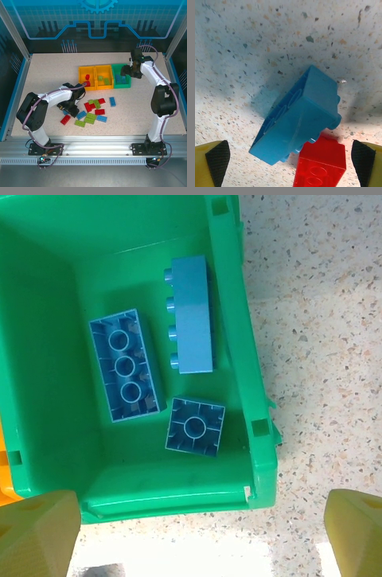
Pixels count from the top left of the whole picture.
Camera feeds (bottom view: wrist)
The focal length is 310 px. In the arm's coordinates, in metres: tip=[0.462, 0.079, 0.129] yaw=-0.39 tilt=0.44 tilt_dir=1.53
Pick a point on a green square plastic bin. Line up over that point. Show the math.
Green square plastic bin: at (251, 354)
Where the gripper would land: (227, 434)
Error right in the image ~ 0.015 m
Error up in the image ~ 0.047 m
Image right, in the arm's axes = (cos(yaw), sin(yaw)) = (cos(-0.39), sin(-0.39)) = (0.925, -0.380)
Image up, in the arm's axes = (-sin(yaw), cos(yaw)) = (0.380, 0.925)
Move = error right * image right + error up * image up = 0.015 * (0.925, -0.380) + 0.047 * (0.380, 0.925) = (0.032, 0.038) m
New position = tip + move = (0.462, 0.079) + (0.032, 0.038) = (0.494, 0.117) m
Distance to move = sqrt(0.032**2 + 0.038**2) = 0.050 m
Lined up to begin with (within 0.02 m)? 0.050 >= 0.02, so no
